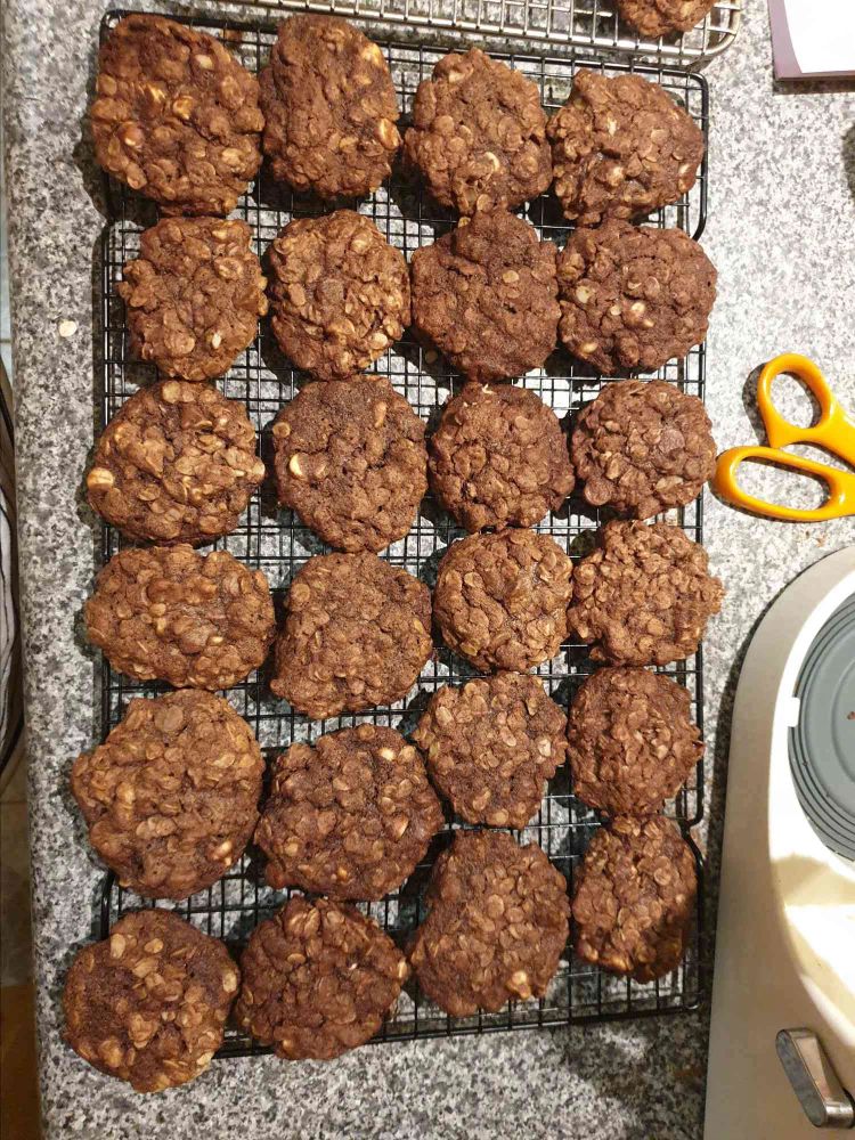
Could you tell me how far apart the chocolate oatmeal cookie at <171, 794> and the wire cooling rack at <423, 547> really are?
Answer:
157 mm
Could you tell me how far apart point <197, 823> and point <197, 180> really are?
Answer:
264 mm
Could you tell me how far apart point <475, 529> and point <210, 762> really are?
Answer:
150 mm
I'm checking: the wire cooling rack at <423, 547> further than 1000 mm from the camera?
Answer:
nope
